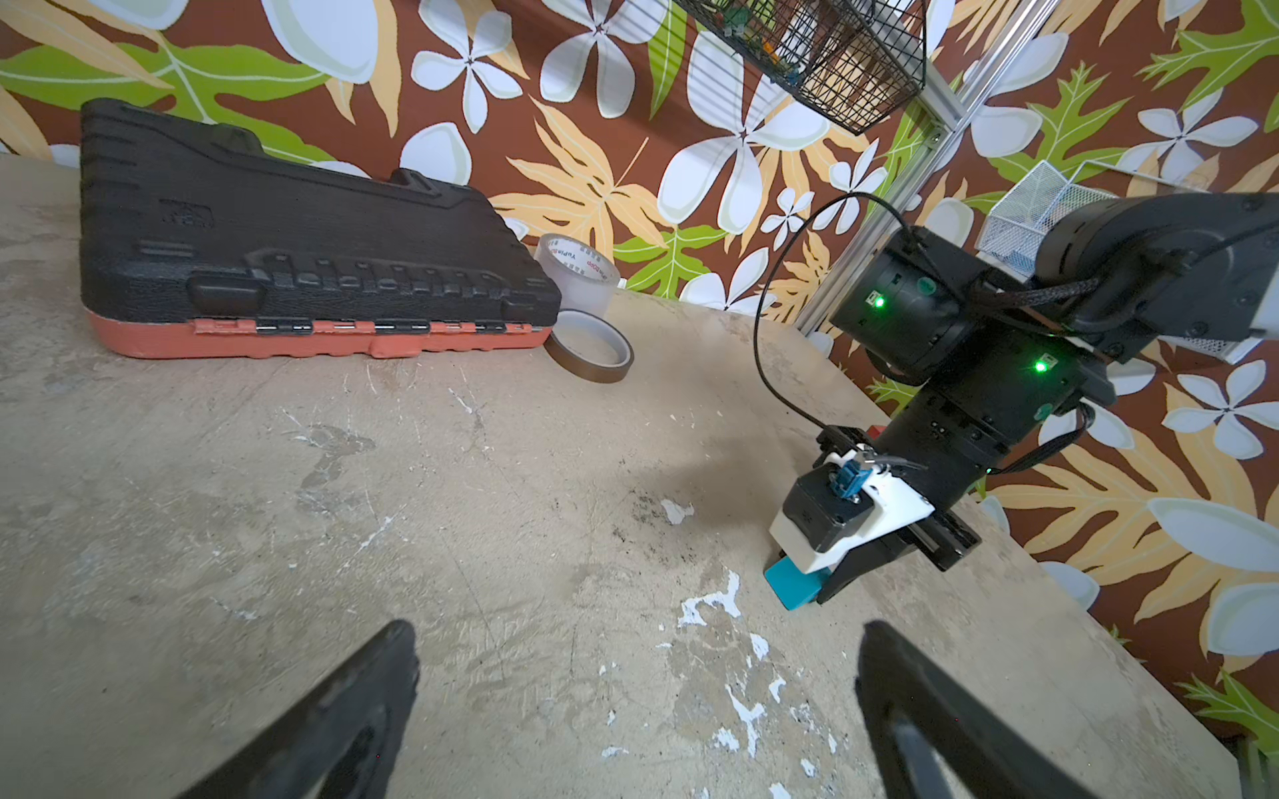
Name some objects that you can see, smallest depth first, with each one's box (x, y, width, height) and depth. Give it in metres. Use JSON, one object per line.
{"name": "black and orange toolbox", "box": [81, 99, 480, 259], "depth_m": 0.231}
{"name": "brown tape roll", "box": [545, 310, 89, 74], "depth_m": 0.445}
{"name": "clear tape roll", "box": [534, 234, 86, 82], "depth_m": 0.461}

